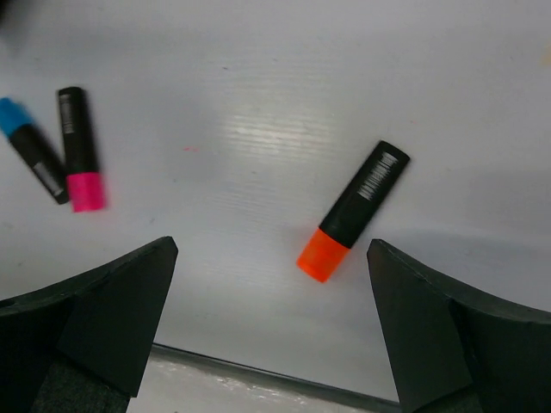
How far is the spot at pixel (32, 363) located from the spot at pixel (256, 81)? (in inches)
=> They're about 8.7 in apart.
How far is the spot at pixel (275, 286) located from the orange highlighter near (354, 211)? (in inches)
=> They're about 3.4 in apart.
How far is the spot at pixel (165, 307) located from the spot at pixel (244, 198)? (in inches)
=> They're about 4.8 in apart.
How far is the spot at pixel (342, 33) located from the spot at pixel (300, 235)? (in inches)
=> They're about 5.7 in apart.
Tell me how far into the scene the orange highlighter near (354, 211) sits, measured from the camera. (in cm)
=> I'd say 22.7 cm.
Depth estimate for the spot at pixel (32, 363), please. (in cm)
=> It's roughly 6.7 cm from the lens.
